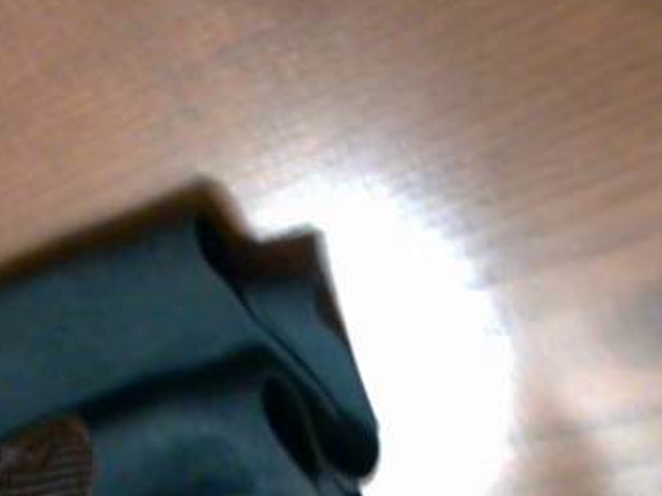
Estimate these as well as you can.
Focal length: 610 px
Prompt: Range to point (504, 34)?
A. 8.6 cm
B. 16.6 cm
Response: B. 16.6 cm

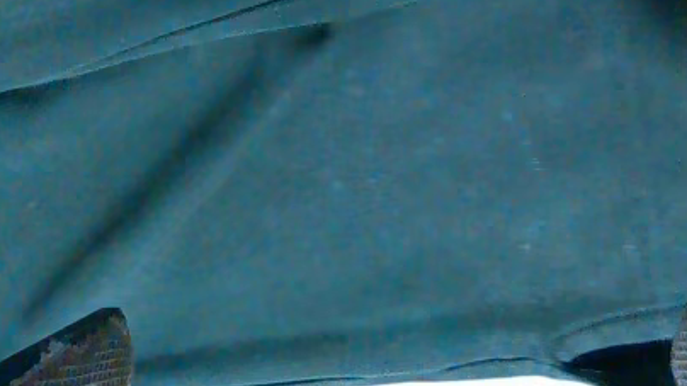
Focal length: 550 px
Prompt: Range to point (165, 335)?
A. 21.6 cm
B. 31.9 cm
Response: A. 21.6 cm

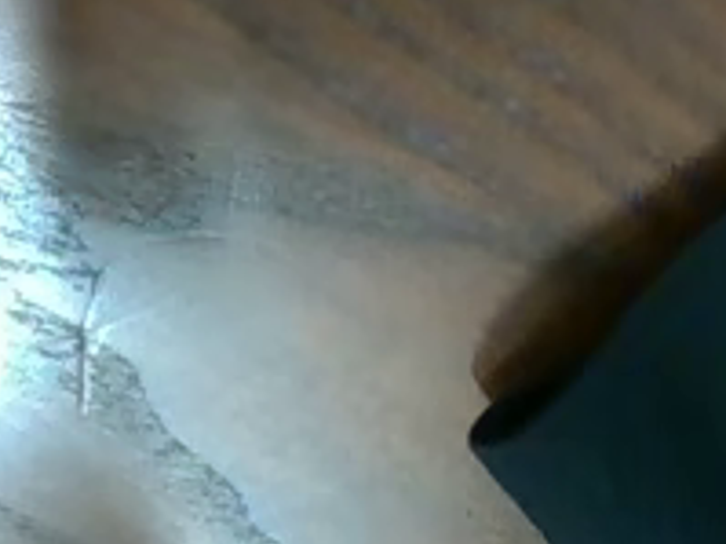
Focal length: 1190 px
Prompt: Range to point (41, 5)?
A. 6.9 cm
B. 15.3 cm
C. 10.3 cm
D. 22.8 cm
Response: B. 15.3 cm

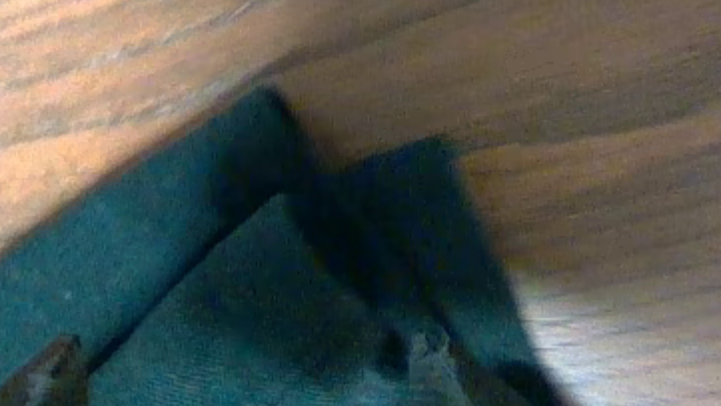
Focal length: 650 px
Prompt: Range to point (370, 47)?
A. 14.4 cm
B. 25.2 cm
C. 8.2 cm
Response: A. 14.4 cm

